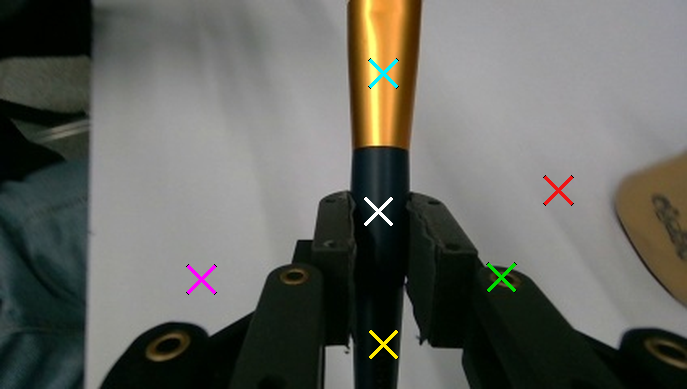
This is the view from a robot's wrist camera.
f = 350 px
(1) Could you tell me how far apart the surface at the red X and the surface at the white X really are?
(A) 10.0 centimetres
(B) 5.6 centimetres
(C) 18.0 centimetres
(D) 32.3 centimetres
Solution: (C)
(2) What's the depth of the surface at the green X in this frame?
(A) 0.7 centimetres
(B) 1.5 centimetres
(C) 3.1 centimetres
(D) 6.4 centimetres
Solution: (D)
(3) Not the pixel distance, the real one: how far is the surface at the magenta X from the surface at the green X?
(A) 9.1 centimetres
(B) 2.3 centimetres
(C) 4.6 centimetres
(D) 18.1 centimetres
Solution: (D)
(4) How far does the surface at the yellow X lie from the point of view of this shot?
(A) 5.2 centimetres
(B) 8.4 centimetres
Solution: (B)
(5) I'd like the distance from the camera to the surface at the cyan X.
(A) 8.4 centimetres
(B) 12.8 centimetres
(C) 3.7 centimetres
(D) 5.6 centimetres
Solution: (A)
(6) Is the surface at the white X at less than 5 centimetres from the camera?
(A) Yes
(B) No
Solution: (B)
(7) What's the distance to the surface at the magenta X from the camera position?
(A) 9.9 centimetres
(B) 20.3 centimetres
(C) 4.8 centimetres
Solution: (B)
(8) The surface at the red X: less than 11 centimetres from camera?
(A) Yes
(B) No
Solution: (B)
